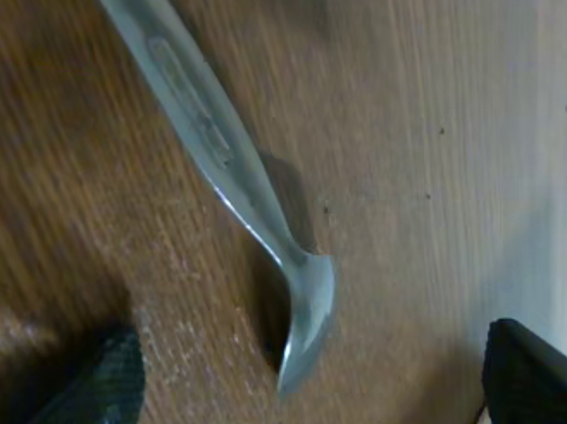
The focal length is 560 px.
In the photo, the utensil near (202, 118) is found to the left of the gripper.
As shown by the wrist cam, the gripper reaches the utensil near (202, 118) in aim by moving up.
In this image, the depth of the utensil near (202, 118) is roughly 9.2 cm.
